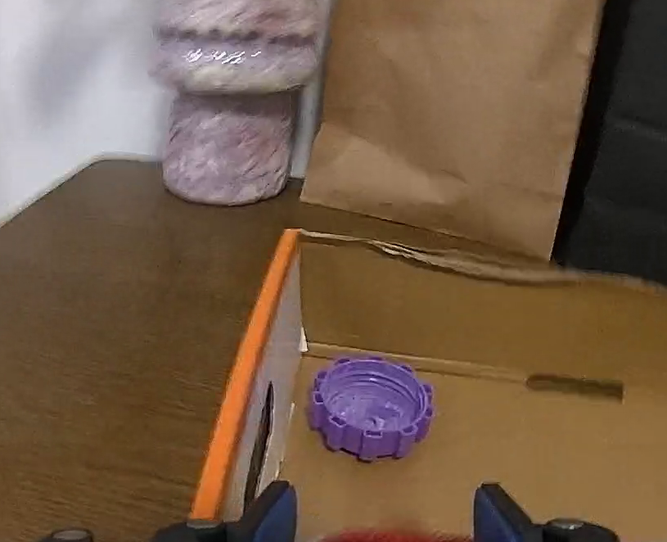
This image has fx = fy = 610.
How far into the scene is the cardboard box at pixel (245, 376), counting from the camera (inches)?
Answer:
7.3 in
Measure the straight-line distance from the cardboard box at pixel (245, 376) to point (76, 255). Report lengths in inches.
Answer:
9.9 in
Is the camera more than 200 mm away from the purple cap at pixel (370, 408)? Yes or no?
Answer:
yes
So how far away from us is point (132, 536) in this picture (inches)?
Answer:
8.0 in
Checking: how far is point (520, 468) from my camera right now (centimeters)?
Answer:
25.4 cm
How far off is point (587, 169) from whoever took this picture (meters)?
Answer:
0.418 m
